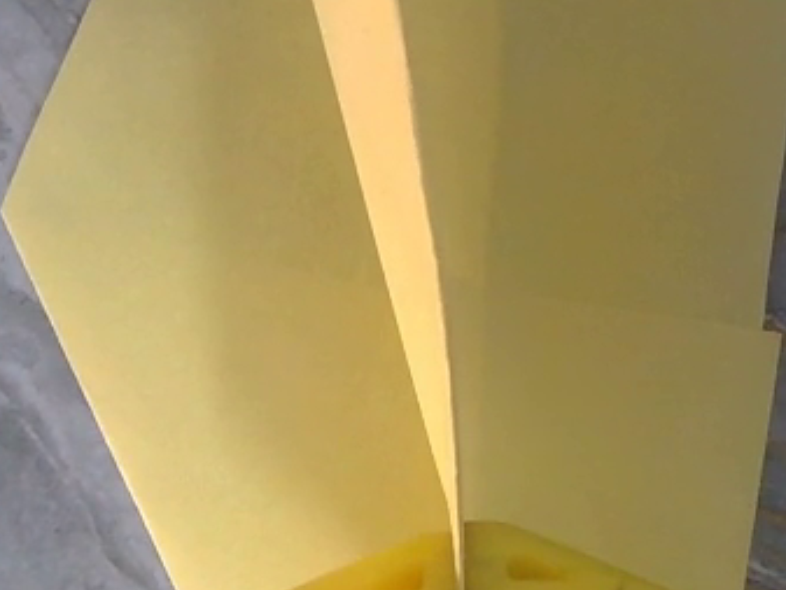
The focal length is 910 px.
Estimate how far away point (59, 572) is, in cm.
10.3
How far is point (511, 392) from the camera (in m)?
0.103
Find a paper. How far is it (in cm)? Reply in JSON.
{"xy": [521, 22], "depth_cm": 12.0}
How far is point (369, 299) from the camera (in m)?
0.110
